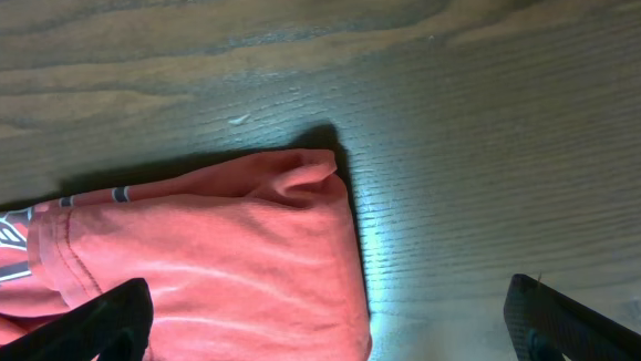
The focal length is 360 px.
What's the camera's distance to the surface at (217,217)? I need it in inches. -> 7.4 in.
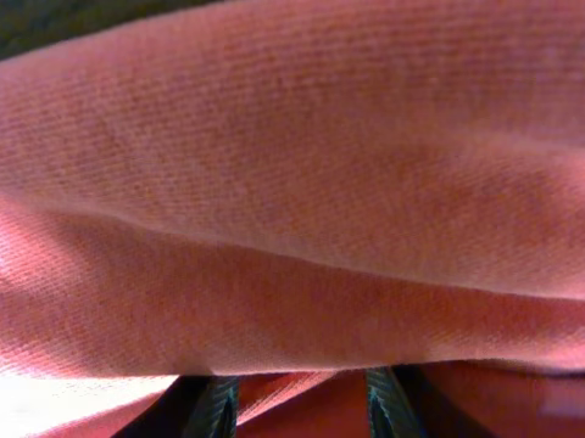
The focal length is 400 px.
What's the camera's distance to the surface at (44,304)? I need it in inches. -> 2.8 in.
